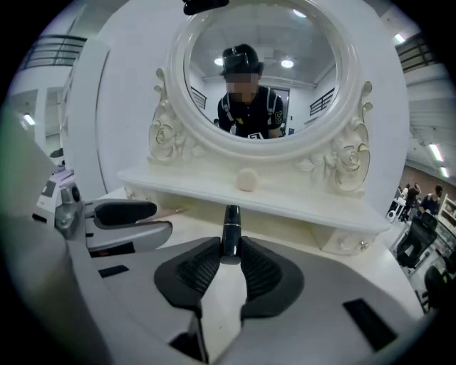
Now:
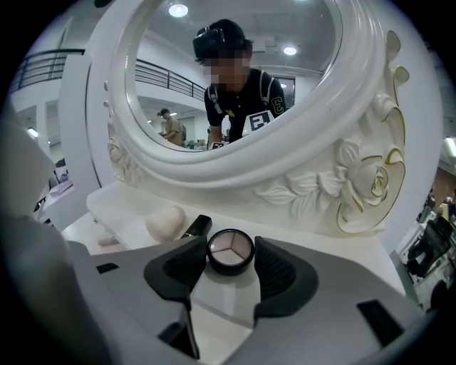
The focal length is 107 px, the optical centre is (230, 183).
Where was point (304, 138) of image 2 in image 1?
[319, 137]
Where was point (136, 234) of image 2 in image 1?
[218, 189]
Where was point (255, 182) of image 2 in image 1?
[297, 156]
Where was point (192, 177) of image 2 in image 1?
[262, 151]
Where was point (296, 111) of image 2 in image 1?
[316, 125]
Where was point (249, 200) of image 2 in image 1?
[290, 169]
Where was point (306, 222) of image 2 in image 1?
[319, 183]
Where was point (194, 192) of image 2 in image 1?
[253, 165]
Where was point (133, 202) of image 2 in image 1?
[189, 174]
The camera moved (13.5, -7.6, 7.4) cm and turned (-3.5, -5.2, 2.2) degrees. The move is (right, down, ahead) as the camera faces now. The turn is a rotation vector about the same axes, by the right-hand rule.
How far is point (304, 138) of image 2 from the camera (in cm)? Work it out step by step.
In image 1: (319, 137)
Lens distortion: too large to triangulate
Depth by eye ≈ 8.1 cm
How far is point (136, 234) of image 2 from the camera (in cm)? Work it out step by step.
In image 1: (218, 189)
Lens distortion: too large to triangulate
Depth by eye ≈ 11.9 cm
